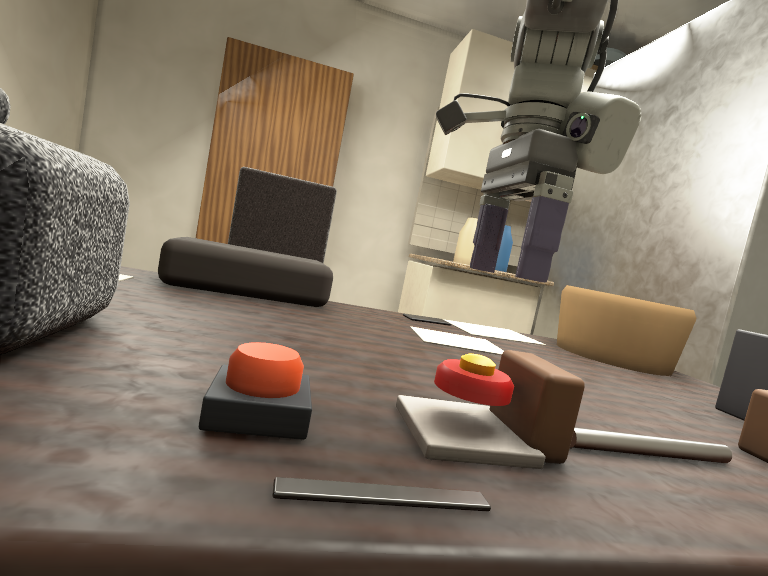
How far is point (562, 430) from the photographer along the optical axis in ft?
1.35

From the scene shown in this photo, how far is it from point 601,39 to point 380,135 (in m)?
3.08

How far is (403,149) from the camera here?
336.5 cm

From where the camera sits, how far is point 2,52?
208.0 cm

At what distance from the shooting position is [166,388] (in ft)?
1.37

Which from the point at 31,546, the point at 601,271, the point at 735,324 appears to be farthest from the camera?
the point at 601,271

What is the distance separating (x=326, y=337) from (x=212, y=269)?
37.3 centimetres

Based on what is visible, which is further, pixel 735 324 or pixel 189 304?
pixel 735 324

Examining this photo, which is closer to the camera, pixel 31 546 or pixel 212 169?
pixel 31 546

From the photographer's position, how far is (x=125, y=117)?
9.672 ft

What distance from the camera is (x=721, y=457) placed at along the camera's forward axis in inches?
20.03

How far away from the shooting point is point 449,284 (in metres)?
2.69

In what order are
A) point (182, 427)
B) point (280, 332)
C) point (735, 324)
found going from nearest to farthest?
point (182, 427) → point (280, 332) → point (735, 324)

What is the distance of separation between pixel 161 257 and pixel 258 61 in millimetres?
2570

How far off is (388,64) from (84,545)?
11.714ft

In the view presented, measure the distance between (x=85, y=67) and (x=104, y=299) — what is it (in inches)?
124.41

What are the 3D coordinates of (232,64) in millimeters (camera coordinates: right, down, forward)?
(-1056, -1558, 2942)

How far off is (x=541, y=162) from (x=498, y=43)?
286.3cm

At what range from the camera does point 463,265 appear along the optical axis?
255.0 centimetres

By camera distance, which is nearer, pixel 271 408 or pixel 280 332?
pixel 271 408

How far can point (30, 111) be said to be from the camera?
2.36 meters

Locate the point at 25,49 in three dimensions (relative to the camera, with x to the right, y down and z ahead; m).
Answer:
(-1.898, -1.263, 2.234)

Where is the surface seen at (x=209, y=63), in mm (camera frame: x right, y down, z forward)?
(-1245, -1602, 3010)
